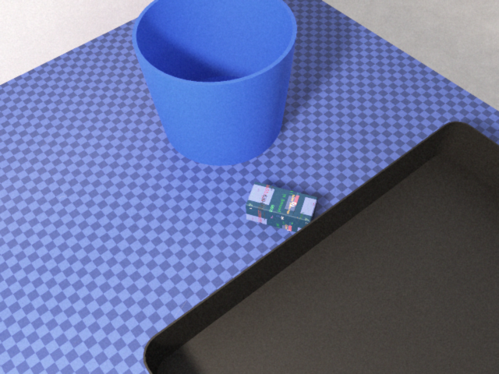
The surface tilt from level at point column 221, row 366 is 0°.
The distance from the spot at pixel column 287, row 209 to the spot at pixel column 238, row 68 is 8.3 in.
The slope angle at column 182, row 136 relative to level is 85°.
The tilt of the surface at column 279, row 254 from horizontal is 90°.
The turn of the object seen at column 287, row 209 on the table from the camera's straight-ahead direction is 70°.
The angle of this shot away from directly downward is 36°.
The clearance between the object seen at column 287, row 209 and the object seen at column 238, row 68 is 1.7 in.
